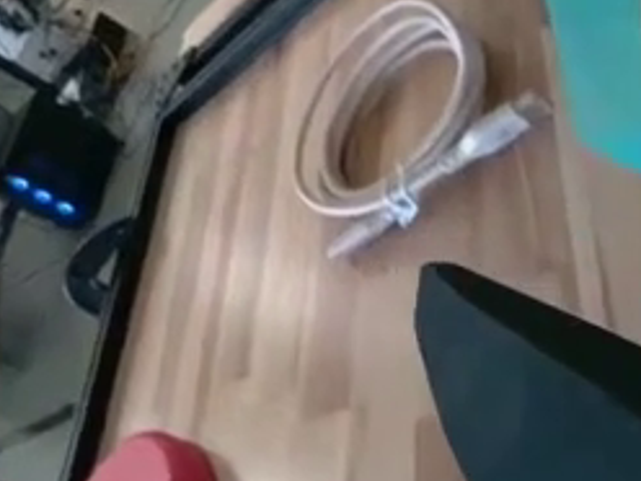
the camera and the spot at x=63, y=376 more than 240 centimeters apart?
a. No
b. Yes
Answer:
b
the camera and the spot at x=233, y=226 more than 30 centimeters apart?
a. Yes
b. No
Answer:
a
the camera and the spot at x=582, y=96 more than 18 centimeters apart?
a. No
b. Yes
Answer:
b
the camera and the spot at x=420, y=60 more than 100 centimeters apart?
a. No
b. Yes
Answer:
a
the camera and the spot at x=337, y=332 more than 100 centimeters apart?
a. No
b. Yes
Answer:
a
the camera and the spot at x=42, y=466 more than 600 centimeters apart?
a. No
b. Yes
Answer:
a
